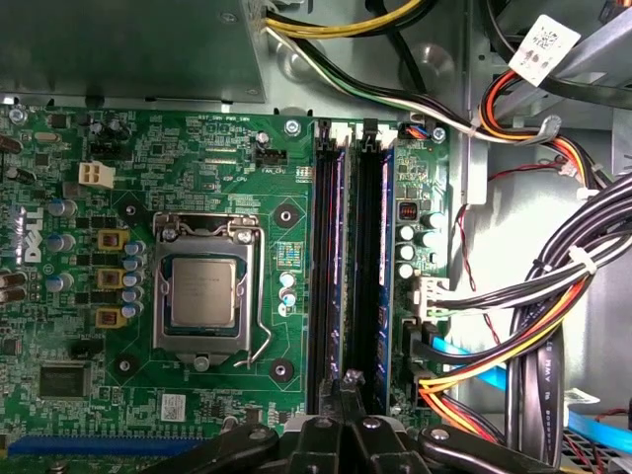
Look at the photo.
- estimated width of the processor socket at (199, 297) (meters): 0.030
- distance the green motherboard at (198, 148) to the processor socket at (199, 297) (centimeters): 7.2
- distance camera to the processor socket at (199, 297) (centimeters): 18.4
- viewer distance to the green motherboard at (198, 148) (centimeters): 19.1
